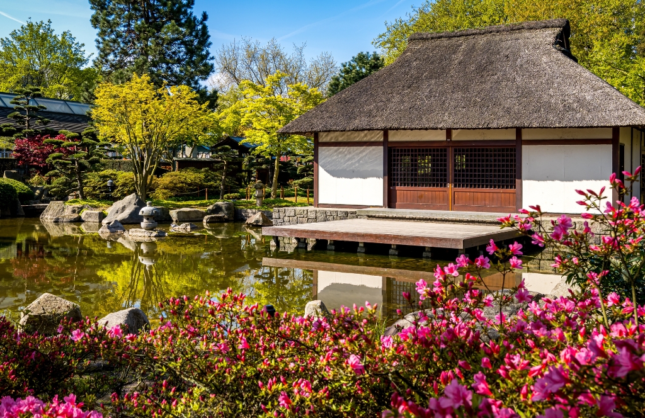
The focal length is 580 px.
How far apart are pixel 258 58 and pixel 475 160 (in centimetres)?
3038

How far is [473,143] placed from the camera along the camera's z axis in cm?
1499

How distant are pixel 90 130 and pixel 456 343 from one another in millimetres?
27215

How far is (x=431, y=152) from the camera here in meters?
15.7

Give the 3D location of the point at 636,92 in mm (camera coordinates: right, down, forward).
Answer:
(12489, -4647, 23016)

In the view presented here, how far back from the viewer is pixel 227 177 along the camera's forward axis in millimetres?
28719

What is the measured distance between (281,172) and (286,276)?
2073 cm

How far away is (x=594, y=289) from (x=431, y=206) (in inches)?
467

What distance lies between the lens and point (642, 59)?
24.7 metres

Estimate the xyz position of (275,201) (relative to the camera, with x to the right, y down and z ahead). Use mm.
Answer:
(-2065, -319, 25469)

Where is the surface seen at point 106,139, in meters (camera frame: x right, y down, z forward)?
(-9.82, -3.17, 26.34)

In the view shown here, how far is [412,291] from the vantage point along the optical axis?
8.60 metres

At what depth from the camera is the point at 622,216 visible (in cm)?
261

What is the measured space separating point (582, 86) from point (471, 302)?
12451 millimetres

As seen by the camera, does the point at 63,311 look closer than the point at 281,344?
No

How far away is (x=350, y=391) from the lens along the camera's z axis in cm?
241

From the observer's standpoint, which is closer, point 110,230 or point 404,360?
point 404,360

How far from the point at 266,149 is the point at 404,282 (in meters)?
17.4

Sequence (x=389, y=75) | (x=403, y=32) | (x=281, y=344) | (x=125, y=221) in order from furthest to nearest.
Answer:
(x=403, y=32)
(x=125, y=221)
(x=389, y=75)
(x=281, y=344)

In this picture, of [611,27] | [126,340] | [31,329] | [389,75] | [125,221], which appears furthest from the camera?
[611,27]

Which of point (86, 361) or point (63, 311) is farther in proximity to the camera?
point (63, 311)

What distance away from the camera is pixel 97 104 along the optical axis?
23.3 meters

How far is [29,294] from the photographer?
871 cm
